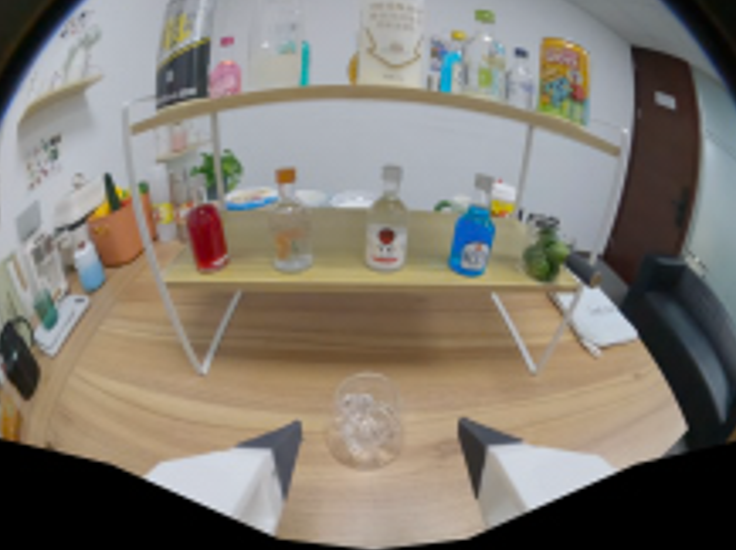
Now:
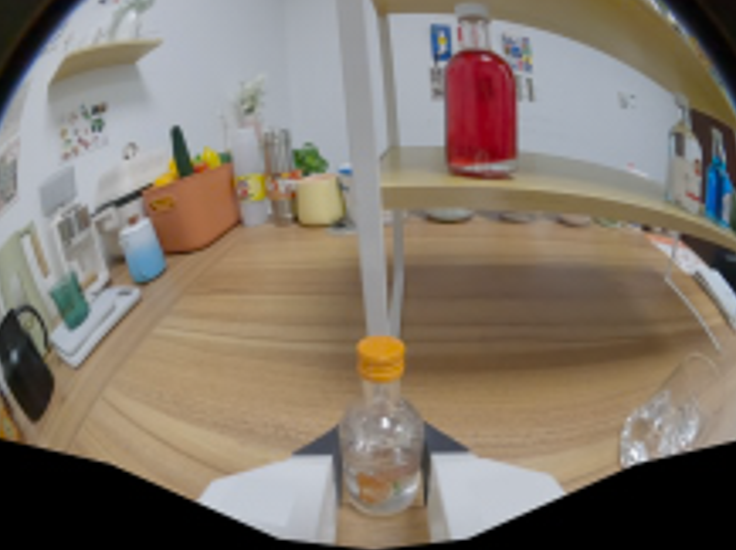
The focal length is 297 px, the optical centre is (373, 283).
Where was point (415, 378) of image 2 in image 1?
[224, 359]
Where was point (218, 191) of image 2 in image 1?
[139, 218]
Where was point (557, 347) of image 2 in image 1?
[320, 347]
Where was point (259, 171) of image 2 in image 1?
[167, 201]
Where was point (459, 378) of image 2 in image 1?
[247, 361]
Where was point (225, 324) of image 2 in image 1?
[138, 324]
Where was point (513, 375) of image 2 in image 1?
[279, 362]
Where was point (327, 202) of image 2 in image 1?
hidden
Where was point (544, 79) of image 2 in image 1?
hidden
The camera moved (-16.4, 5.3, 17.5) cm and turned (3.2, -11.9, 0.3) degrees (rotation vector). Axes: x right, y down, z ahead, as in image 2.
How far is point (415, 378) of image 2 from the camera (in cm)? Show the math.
Same point in image 1: (224, 359)
Lens distortion: too large to triangulate
Depth ≈ 23.0 cm
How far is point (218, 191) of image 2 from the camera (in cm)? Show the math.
Same point in image 1: (139, 218)
Lens distortion: too large to triangulate
Depth ≈ 52.5 cm
